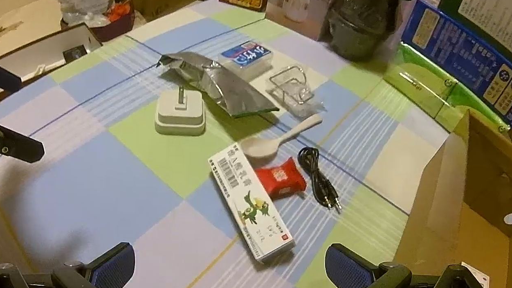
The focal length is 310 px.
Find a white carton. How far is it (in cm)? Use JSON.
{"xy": [266, 234], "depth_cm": 27.6}
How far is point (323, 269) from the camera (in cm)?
29.5
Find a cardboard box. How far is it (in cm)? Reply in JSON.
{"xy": [477, 182], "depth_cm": 33.7}
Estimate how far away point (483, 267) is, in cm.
30.4
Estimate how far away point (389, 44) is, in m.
0.53
